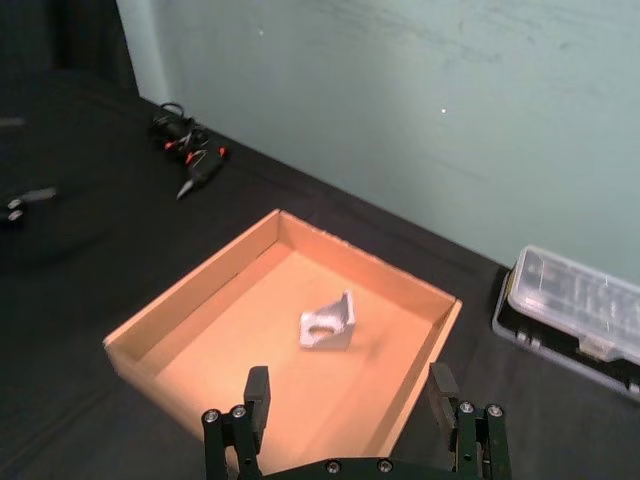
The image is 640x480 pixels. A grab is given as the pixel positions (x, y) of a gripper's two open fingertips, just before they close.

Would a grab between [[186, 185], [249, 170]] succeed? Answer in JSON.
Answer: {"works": false, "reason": "slips"}

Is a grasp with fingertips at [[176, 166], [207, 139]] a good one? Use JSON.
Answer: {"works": true}

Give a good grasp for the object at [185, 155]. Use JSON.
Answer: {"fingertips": [[162, 153], [222, 139]]}

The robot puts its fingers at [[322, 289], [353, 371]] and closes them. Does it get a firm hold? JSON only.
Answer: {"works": true}

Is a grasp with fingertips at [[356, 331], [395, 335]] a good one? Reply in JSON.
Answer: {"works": false, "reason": "misses"}

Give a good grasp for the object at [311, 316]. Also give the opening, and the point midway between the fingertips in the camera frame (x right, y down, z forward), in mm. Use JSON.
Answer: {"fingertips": [[295, 308], [371, 348]], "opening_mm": 74, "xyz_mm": [11, 74, 337]}

